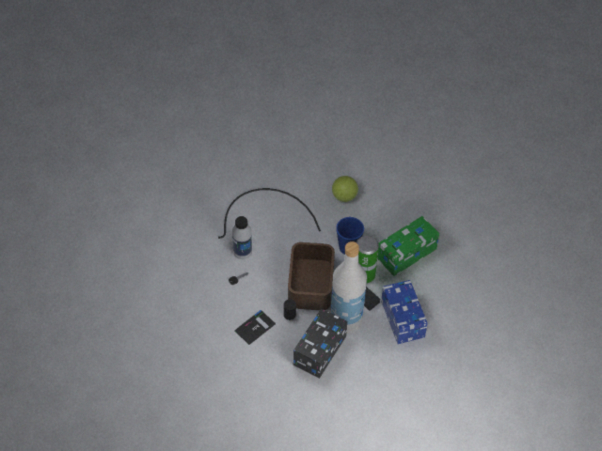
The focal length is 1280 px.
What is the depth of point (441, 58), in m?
3.528
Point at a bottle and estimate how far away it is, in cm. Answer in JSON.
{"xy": [349, 288], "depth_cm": 285.6}
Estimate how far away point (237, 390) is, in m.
2.917
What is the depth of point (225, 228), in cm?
317.5
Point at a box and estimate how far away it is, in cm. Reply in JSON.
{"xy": [320, 343], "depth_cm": 291.1}
